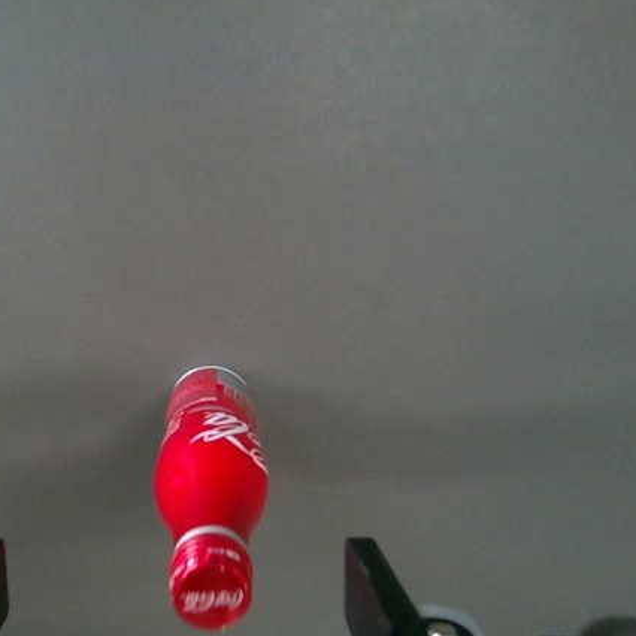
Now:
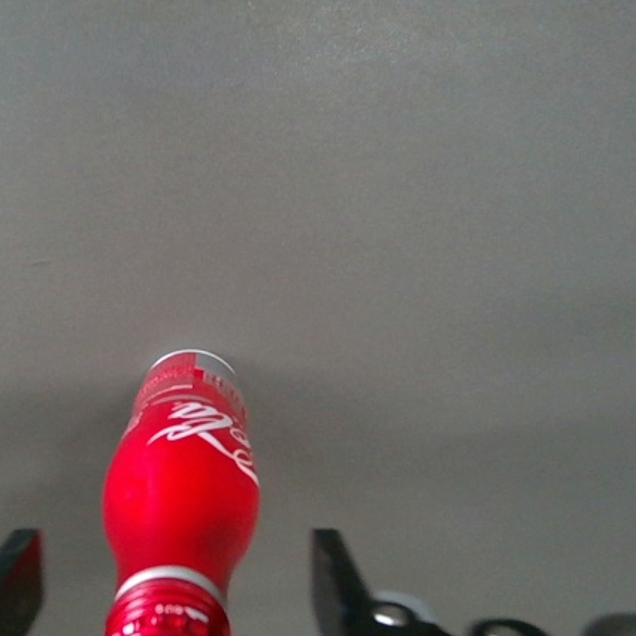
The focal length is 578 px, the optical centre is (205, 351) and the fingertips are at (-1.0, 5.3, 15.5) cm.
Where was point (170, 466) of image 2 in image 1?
[207, 460]
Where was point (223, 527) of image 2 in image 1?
[244, 502]
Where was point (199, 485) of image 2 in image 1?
[227, 474]
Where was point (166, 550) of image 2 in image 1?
[208, 515]
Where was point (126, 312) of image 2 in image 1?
[160, 333]
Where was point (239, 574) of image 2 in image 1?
[256, 535]
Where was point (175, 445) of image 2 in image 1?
[209, 445]
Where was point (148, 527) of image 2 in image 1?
[193, 501]
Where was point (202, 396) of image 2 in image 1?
[225, 407]
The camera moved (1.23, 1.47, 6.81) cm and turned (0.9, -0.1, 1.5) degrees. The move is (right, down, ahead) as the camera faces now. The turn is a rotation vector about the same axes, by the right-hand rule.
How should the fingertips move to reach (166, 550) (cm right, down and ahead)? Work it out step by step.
Same point in image 1: (208, 515)
Lens distortion: small
Without the rotation = (208, 515) rotated by (-0.9, 0.1, -1.5) degrees = (213, 525)
Parallax in x = 213 - 166 = 47 px
Pixels from centre = 213 - 205 = 8 px
Depth = (focal length × move right - pixels from centre × move ahead) / parallax = (578 × 1.23 - 8 × 6.81) / 47 = (710.94 - 54.48) / 47 = 656.46 / 47 = 14.0 cm
Right of the camera = (x - centre x) × depth / focal length = (166 - 205) × 14.0 / 578 = -0.9 cm
Down from the camera = (y - centre y) × depth / focal length = (550 - 351) × 14.0 / 578 = 4.8 cm
Offset = (right, down, depth) - fingertips = (-0.9, 4.8, 14.0) - (-1.0, 5.3, 15.5) = (0.1, -0.5, -1.5) cm
Between the fingers? yes
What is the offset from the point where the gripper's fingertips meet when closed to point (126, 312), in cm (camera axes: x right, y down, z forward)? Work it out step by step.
Same point in image 1: (160, 333)
Lens distortion: small
Without the rotation = (160, 333) rotated by (-0.9, 0.1, -1.5) degrees = (161, 343)
Parallax in x = 161 - 126 = 35 px
Pixels from centre = 161 - 205 = -44 px
Depth = (focal length × move right - pixels from centre × move ahead) / parallax = (578 × 1.23 - (-44) × 6.81) / 35 = (710.94 - (-299.64)) / 35 = 1010.58 / 35 = 28.9 cm
Right of the camera = (x - centre x) × depth / focal length = (126 - 205) × 28.9 / 578 = -3.9 cm
Down from the camera = (y - centre y) × depth / focal length = (312 - 351) × 28.9 / 578 = -1.9 cm
Offset = (right, down, depth) - fingertips = (-3.9, -1.9, 28.9) - (-1.0, 5.3, 15.5) = (-2.9, -7.2, 13.4) cm
Between the fingers? no
